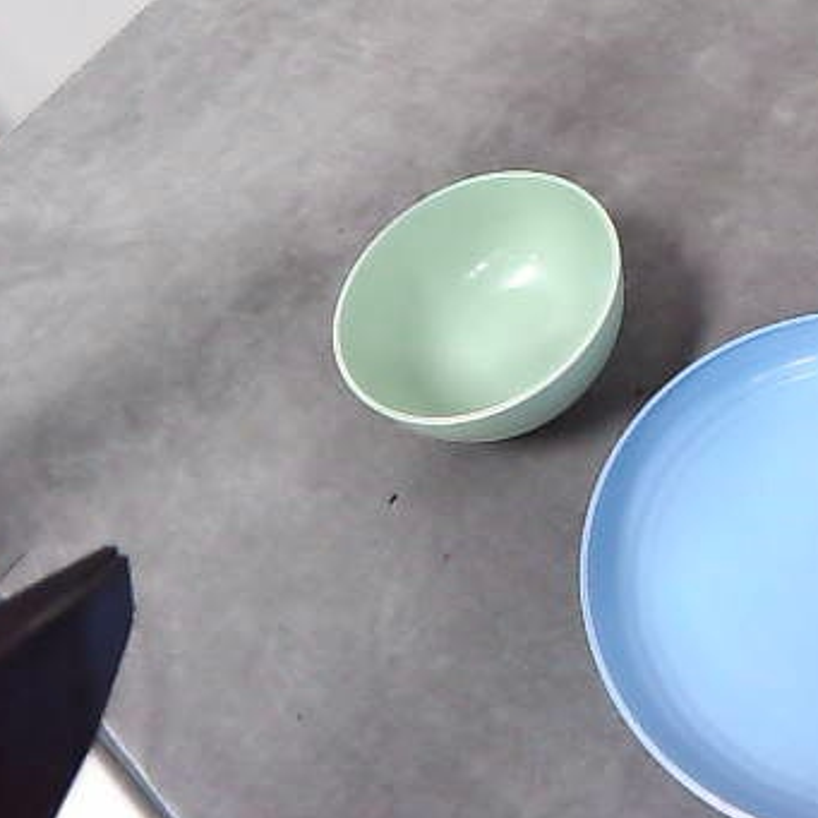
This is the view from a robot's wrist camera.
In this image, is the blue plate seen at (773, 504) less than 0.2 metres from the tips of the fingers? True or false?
false
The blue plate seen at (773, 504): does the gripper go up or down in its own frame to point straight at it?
down
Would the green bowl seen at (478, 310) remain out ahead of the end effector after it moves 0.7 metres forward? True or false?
false
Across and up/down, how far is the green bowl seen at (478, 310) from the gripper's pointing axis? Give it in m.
0.024 metres left / 0.115 metres down
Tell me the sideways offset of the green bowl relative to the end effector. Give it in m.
0.024 metres left
